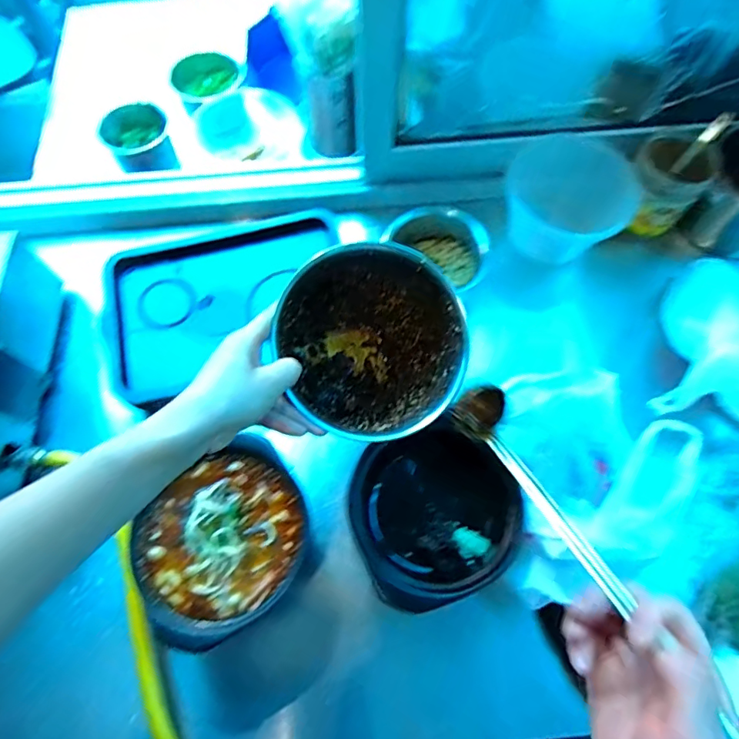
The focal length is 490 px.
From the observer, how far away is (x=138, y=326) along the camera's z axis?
24.14 inches

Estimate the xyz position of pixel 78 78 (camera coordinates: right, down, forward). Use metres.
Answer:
(-0.613, -0.613, 1.034)

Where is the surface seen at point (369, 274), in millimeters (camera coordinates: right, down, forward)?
(0, -88, 456)

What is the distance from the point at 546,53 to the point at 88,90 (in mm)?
920

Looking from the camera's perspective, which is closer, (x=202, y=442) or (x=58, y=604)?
(x=202, y=442)

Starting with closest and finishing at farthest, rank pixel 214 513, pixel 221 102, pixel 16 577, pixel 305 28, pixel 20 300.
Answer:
1. pixel 16 577
2. pixel 214 513
3. pixel 20 300
4. pixel 305 28
5. pixel 221 102

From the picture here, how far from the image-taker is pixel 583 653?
26.2 cm

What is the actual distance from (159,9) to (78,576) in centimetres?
133.7

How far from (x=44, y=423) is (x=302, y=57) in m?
0.604

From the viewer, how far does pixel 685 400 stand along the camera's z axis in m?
0.522

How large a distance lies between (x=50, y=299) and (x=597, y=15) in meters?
0.964

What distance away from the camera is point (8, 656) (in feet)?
1.704

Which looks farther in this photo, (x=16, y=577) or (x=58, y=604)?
(x=58, y=604)

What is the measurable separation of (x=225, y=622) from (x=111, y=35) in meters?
1.258

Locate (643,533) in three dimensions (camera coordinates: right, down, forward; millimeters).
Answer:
(232, 138, 416)

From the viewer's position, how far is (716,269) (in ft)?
2.054

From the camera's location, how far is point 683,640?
0.238m

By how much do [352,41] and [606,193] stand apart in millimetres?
410

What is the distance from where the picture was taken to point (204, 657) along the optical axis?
543mm

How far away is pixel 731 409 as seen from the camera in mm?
542

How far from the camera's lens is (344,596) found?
1.774 feet

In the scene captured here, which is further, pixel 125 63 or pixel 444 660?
pixel 125 63

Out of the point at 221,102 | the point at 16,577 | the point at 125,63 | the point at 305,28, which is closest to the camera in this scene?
the point at 16,577
